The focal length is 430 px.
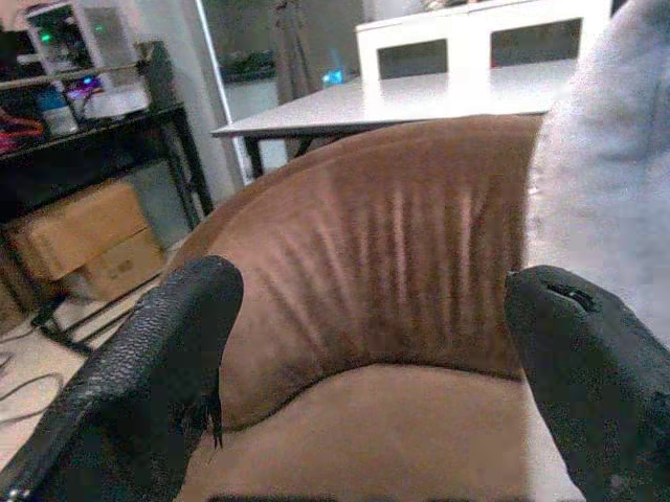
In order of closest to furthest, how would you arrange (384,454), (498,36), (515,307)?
1. (515,307)
2. (384,454)
3. (498,36)

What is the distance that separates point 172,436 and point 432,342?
64.6 centimetres

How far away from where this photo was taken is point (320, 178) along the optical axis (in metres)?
0.70

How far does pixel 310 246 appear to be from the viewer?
67.3 cm

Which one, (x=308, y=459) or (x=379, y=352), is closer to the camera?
(x=308, y=459)

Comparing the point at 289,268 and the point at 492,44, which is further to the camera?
the point at 492,44

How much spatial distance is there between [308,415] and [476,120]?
53.0 cm

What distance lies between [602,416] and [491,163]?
609mm

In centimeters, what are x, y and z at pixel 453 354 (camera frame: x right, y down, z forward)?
(18.2, 16.4, 67.4)

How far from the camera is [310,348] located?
0.69 m

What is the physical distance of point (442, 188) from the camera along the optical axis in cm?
64.8

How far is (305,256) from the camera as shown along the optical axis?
66.9 centimetres

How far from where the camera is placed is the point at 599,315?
0.07 m

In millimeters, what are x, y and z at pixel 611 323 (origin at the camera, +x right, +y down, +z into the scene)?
(45, 12, 69)

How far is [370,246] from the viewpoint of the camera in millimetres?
676

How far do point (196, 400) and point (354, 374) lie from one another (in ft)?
2.19

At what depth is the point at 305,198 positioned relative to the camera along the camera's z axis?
68.7 centimetres

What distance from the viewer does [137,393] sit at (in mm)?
60

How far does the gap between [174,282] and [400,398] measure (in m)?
0.61

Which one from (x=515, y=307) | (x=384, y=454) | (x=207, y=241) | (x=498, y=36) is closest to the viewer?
(x=515, y=307)

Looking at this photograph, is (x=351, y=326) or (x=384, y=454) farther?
(x=351, y=326)

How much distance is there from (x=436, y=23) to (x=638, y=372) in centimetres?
141.3

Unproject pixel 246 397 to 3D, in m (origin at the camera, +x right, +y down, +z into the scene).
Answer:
(-0.136, 0.218, 0.630)
